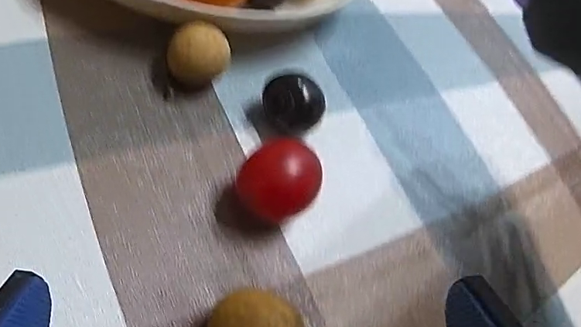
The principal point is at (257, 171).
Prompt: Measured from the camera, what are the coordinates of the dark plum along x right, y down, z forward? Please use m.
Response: (0.021, -0.017, 0.213)

